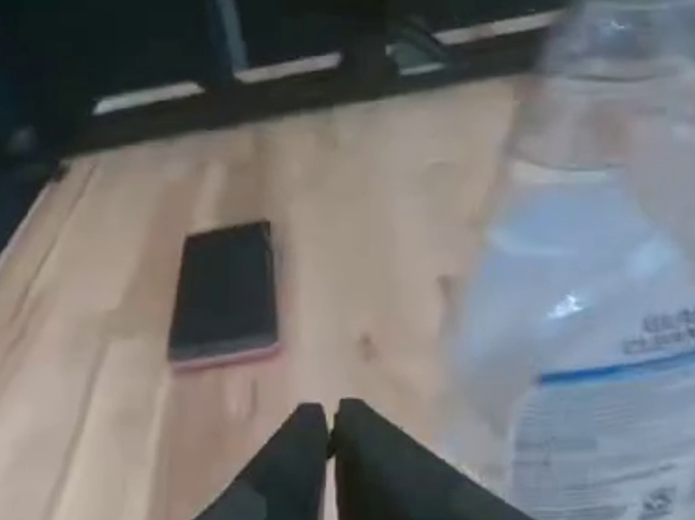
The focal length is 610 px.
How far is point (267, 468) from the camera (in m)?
0.077
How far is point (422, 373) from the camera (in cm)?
33.2
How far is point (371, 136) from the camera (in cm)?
57.1
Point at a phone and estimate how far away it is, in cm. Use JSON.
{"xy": [226, 301], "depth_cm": 41.0}
